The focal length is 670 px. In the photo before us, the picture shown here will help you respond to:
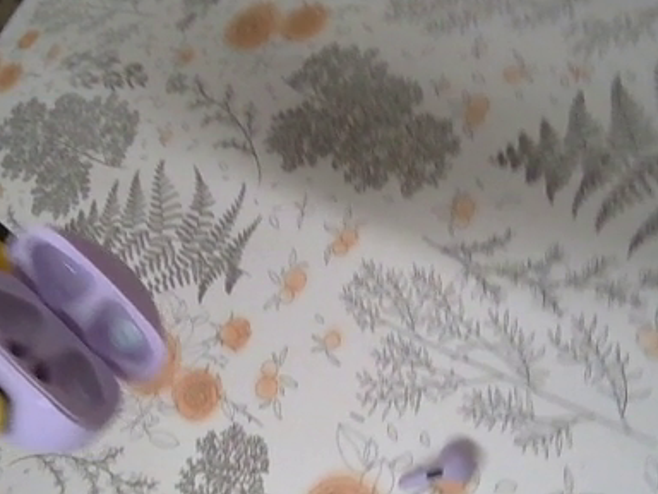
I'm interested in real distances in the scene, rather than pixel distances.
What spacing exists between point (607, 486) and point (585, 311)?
7.5cm

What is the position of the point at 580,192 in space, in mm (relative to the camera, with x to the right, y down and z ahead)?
(117, -25, 331)

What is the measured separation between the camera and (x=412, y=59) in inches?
15.91

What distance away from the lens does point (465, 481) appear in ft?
0.944

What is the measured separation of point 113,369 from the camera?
0.539 ft

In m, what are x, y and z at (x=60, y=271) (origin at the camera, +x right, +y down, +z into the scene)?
(-0.066, 0.006, 0.158)

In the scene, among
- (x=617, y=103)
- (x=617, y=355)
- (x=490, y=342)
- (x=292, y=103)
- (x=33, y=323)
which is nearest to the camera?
(x=33, y=323)

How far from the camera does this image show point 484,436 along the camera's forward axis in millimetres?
297

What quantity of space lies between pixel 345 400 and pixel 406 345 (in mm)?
40

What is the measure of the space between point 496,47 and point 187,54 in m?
0.217

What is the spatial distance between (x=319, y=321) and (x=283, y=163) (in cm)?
10.7

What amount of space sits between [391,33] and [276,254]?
0.500 ft

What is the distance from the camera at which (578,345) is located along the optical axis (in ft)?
0.985

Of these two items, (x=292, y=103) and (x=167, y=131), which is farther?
(x=167, y=131)

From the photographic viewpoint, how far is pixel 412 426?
0.310 meters

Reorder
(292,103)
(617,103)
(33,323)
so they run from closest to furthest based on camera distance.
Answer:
(33,323) < (617,103) < (292,103)

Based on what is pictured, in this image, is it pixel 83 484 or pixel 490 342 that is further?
pixel 83 484

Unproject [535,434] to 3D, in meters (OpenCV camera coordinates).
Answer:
(0.088, 0.080, 0.290)

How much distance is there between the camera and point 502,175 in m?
0.349

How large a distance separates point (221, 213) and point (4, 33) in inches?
13.60

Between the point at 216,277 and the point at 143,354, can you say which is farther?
the point at 216,277

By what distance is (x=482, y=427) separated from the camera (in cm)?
29.9

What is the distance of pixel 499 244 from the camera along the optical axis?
334 millimetres
